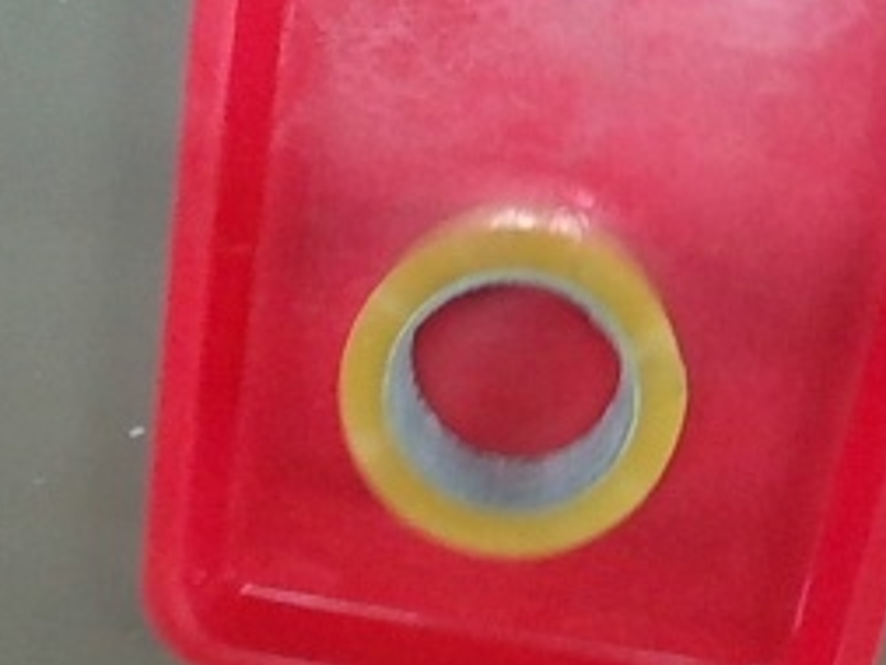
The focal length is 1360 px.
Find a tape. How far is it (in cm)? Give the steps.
Location: (474, 502)
Opposite edges: (393, 267), (636, 510)
Apparent size = √((636 - 393)² + (510 - 267)²) = 344 px
Actual size ≈ 11.8 cm
Depth = focal length × actual size / apparent size = 1360 × 11.8 / 344 = 46.7 cm
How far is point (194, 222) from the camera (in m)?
0.448
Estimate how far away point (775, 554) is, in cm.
50.4
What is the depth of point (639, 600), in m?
0.512
